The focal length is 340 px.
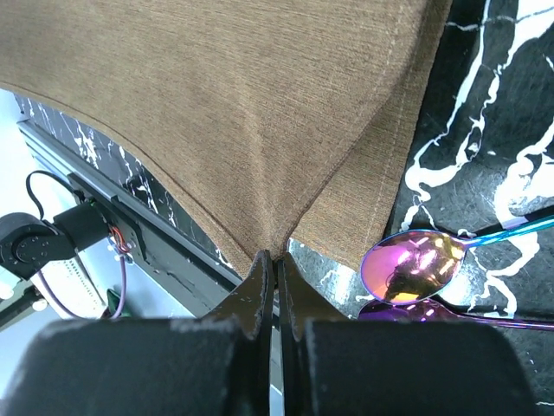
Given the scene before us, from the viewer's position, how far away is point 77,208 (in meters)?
0.492

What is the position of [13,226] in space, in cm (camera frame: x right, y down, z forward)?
(-34.0, 1.9, 42.6)

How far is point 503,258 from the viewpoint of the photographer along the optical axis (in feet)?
0.517

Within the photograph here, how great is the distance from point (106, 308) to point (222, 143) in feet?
3.174

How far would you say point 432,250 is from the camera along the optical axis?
17.1 cm

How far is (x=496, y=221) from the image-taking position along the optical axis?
151 millimetres

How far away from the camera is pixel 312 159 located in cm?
18.4

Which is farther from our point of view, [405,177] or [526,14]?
[405,177]

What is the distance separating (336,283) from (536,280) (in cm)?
12.4

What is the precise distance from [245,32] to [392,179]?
0.366ft

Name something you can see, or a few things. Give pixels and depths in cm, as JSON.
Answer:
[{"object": "utensils", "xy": [415, 264], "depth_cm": 17.6}]

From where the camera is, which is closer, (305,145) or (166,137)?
(305,145)

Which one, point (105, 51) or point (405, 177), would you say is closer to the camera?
point (405, 177)

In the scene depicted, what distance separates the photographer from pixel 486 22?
12.0 centimetres

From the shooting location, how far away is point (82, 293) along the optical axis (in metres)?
1.011

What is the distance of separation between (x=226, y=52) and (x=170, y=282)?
0.369m

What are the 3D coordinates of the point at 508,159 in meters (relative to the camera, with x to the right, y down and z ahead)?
(0.093, -0.021, 0.137)

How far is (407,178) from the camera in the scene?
17.0cm
